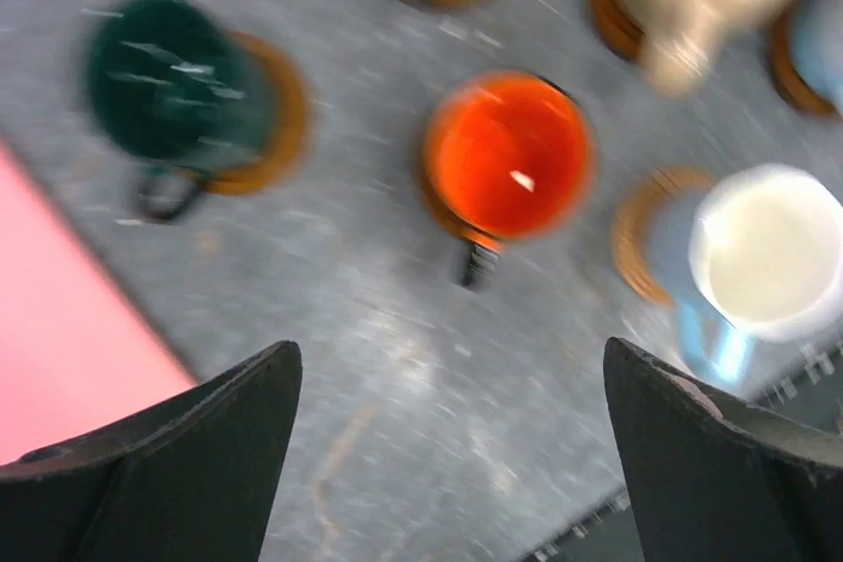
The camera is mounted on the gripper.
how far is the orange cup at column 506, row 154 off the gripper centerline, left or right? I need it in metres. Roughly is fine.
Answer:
right 0.03 metres
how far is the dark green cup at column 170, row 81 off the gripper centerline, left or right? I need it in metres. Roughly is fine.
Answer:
left 0.16 metres
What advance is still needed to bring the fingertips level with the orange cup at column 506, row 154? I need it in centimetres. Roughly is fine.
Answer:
18 centimetres
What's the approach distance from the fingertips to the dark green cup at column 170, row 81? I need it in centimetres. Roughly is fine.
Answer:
20 centimetres
